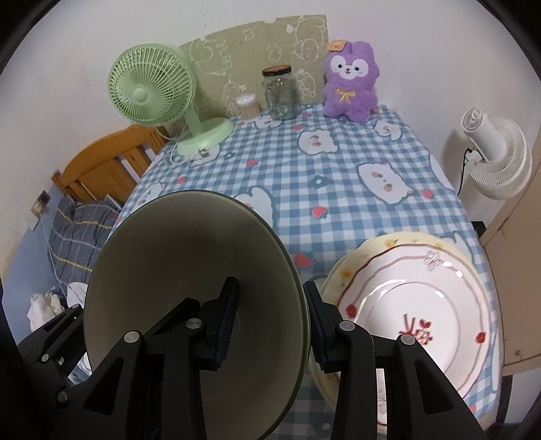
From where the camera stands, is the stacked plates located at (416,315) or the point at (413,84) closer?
The stacked plates located at (416,315)
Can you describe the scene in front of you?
I'm looking down at a table with a checked cloth, where a big dark round piece of dishware is close to my gripper and some floral-rimmed plates sit to the right. Towards the far end there are a fan, a glass jar and a plush-looking toy, with another fan off to the right. A chair stands to the left of the table.
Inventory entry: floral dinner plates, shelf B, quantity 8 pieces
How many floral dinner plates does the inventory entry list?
8 pieces
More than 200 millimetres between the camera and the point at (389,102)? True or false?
True
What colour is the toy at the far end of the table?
The toy is purple.
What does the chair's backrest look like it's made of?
Wood, by the look of it.
